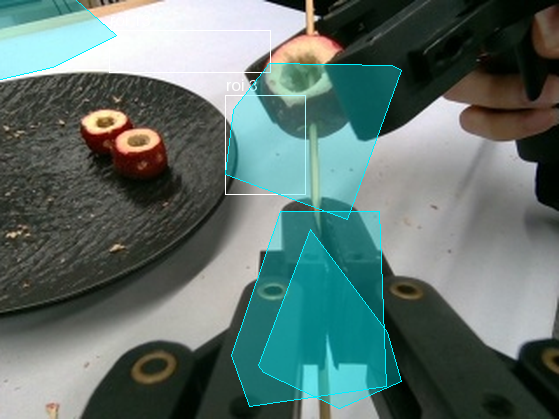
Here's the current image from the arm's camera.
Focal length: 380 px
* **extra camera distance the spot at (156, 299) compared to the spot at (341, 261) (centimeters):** 9.4
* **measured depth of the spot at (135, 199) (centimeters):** 20.5
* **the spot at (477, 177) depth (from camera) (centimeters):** 25.9
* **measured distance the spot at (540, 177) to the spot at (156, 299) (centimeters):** 22.9
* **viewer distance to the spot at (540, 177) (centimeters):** 22.8
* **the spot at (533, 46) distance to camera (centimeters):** 13.3
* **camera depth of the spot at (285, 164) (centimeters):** 25.5
